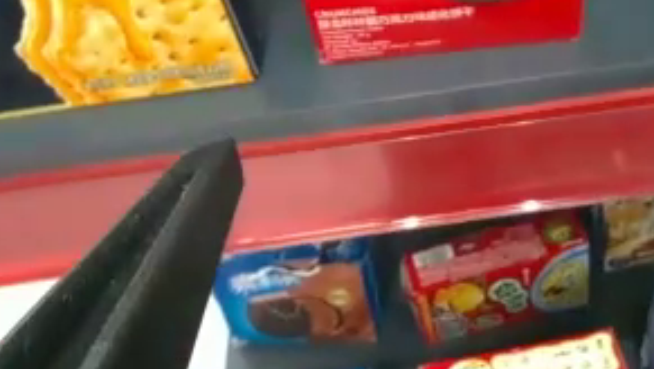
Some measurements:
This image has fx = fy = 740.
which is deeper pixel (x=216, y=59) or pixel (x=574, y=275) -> Looks like pixel (x=574, y=275).
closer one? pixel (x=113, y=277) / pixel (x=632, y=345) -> Pixel (x=113, y=277), I think.
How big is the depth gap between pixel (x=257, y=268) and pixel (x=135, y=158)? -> About 12.3 inches further away.
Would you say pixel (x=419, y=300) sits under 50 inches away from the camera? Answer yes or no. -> yes
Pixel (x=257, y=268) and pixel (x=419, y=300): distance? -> Estimated: 5.1 inches.
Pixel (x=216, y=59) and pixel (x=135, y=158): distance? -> roughly 1.7 inches
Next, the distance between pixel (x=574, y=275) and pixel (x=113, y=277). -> Estimated: 20.4 inches.
